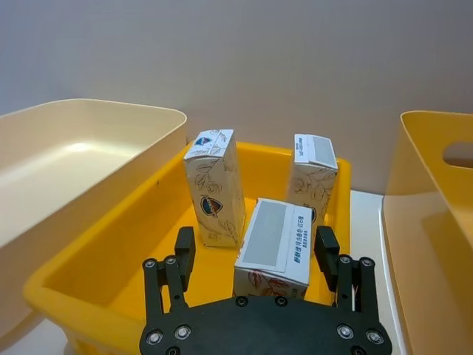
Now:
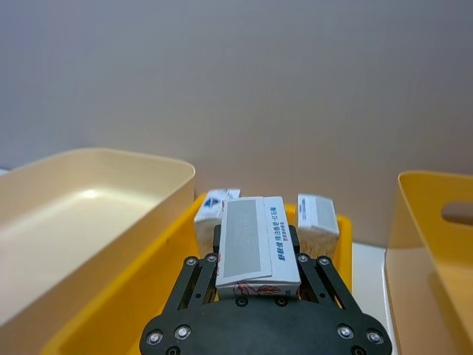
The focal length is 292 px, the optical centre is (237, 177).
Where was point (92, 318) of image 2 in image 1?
[78, 255]
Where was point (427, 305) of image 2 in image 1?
[428, 235]
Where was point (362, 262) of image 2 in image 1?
[359, 207]
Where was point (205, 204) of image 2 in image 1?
[196, 143]
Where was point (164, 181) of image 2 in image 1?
[154, 131]
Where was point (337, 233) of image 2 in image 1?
[336, 170]
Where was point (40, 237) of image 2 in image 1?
[27, 189]
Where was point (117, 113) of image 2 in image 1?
[101, 57]
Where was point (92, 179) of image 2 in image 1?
[79, 131]
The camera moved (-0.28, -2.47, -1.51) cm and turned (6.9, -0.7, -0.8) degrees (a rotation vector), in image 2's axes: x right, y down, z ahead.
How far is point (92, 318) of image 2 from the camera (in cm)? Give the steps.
Match in image 1: (78, 255)
Lens distortion: small
Without the rotation = (78, 255) rotated by (-6.9, 0.7, 0.8) degrees = (75, 291)
Shift in y = 291 − 318 = -27 px
Pixels from centre = 291 − 177 = 114 px
Depth = (focal length × move down − pixels from centre × move ahead) ÷ shift = (292 × (-2.47) − 114 × (-1.51)) ÷ (-27) = (-721.24 − (-172.14)) ÷ (-27) = -549.1 ÷ (-27) = 20.3 cm
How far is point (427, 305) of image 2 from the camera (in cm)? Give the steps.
Match in image 1: (428, 235)
Lens distortion: small
Without the rotation = (428, 235) rotated by (-6.9, 0.7, 0.8) degrees = (438, 276)
Shift in y = 276 − 305 = -29 px
Pixels from centre = 276 − 177 = 99 px
Depth = (focal length × move down − pixels from centre × move ahead) ÷ shift = (292 × (-2.47) − 99 × (-1.51)) ÷ (-29) = (-721.24 − (-149.49)) ÷ (-29) = -571.75 ÷ (-29) = 19.7 cm
